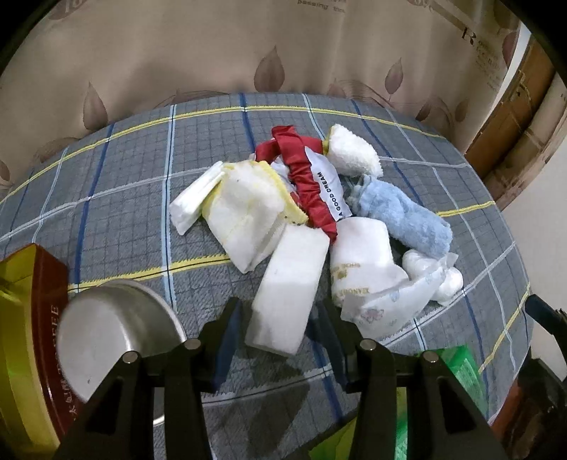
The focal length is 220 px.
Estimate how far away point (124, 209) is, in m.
0.180
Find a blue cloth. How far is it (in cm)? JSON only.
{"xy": [412, 224], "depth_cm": 17.4}
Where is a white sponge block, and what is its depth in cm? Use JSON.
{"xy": [284, 297], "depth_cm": 10.0}
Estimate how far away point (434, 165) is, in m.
0.316
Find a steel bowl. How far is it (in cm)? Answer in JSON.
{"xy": [113, 318], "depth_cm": 10.1}
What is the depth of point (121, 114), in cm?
22.1
